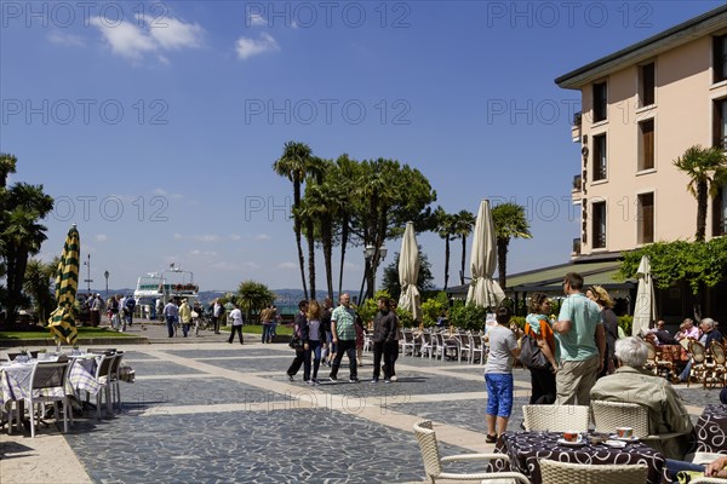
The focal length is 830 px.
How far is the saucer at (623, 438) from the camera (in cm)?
548.0
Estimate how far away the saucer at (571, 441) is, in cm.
527.0
